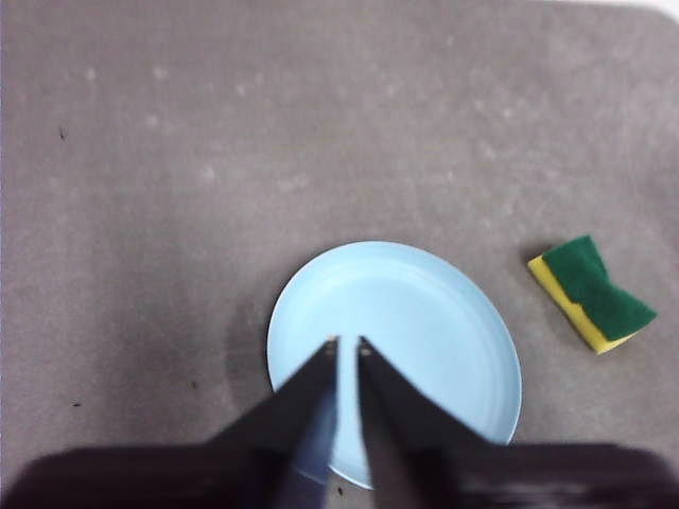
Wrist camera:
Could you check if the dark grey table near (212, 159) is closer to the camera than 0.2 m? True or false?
false
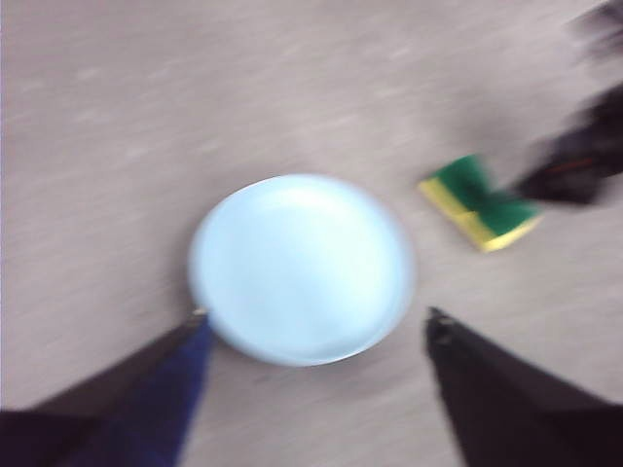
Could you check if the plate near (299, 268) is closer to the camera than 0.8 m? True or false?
true
